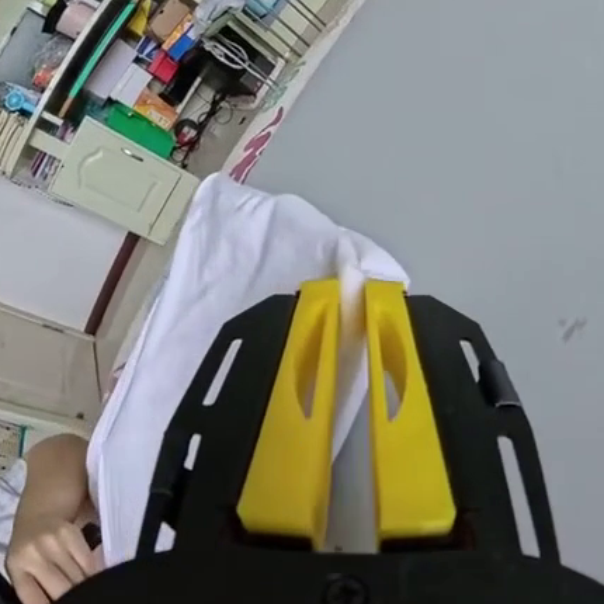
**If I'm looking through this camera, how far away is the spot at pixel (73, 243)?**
2566 mm

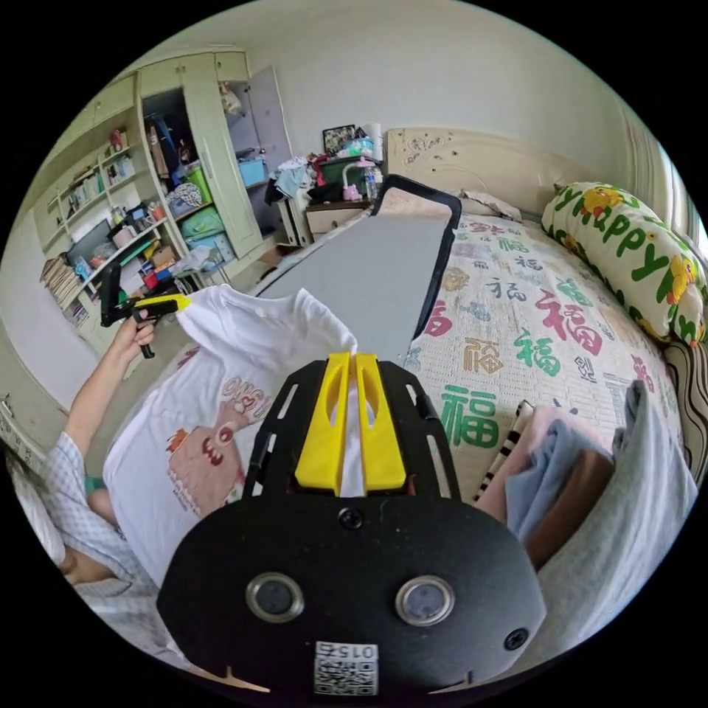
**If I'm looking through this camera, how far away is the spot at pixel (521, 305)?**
427 mm

